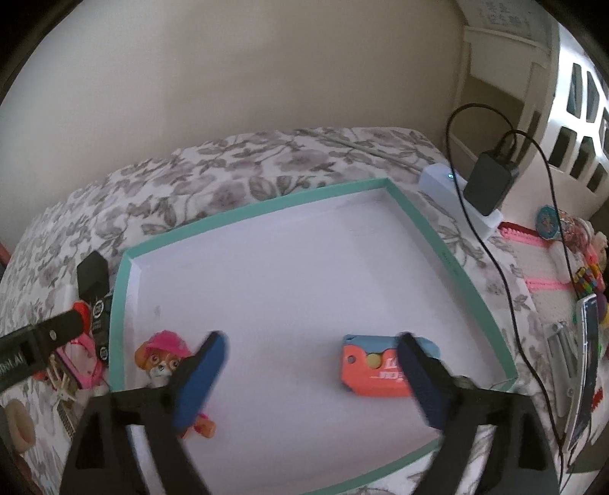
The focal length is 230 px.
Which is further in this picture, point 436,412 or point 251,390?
point 251,390

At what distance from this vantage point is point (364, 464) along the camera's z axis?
0.363 feet

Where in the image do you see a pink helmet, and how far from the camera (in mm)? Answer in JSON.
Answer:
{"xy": [168, 341], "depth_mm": 128}

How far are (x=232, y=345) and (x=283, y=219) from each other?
0.414ft

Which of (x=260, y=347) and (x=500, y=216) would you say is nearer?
(x=260, y=347)

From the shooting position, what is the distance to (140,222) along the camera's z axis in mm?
246

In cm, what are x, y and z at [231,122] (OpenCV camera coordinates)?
(-15.2, -28.9, 38.0)

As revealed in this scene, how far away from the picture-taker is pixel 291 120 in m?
0.39

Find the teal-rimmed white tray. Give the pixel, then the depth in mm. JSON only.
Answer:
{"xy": [430, 235], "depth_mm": 189}

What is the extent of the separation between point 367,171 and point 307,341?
22.7cm

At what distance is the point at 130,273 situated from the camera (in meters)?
0.18

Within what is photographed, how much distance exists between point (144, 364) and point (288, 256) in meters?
0.15

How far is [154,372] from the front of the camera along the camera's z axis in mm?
118

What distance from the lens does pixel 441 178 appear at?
0.24 m

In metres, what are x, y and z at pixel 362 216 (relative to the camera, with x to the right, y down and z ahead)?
(0.054, -0.053, 0.230)

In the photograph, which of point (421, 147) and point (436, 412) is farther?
point (421, 147)

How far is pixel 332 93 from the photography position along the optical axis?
1.159ft

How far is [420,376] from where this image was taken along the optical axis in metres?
0.08

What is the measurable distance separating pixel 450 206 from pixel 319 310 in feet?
0.65
